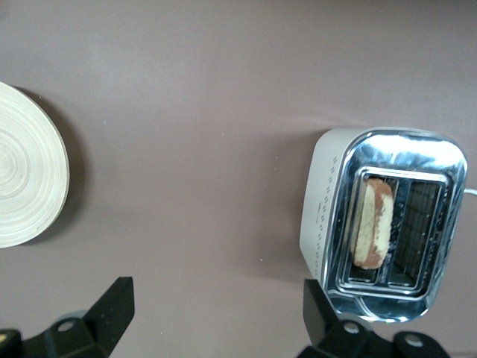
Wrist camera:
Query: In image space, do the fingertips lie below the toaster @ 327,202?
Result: yes
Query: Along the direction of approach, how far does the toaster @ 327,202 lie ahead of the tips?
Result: approximately 21.5 cm
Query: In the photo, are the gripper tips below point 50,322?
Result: no
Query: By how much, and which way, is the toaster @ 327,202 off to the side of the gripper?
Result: right: 12.7 cm
